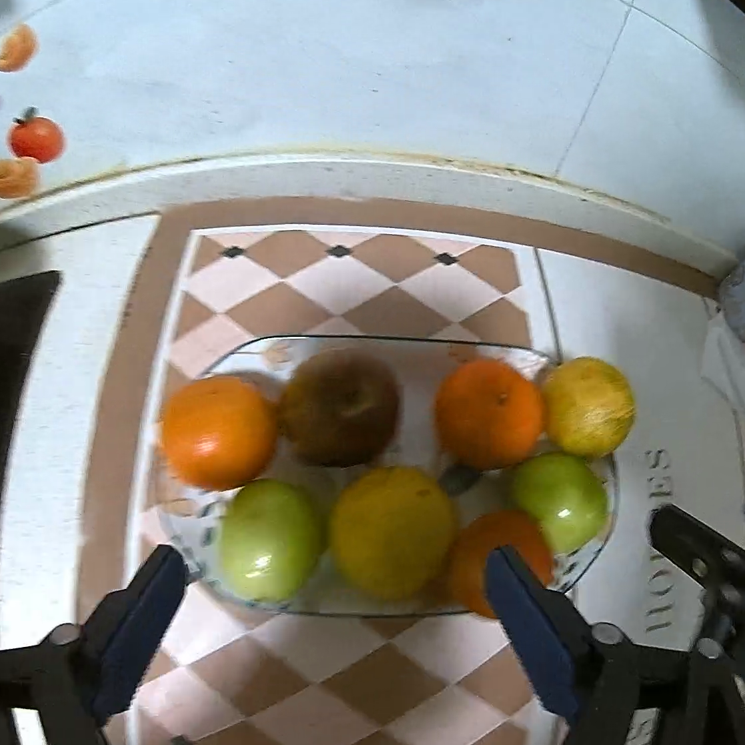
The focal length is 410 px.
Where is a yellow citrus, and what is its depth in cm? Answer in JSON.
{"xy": [392, 532], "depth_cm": 17.3}
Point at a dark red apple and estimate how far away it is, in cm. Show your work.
Pixel: (339, 408)
Edge pixels: (279, 408), (400, 408)
Span in pixels = 400 − 279 = 121 px
Physical span ≈ 6.0 cm
Depth = focal length × physical span ÷ span in pixels = 410 × 6.0 ÷ 121 = 20.3 cm
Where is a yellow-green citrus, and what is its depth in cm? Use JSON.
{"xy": [587, 405], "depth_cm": 18.2}
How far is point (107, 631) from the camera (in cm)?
7.1
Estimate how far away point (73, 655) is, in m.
0.063
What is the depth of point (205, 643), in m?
0.218
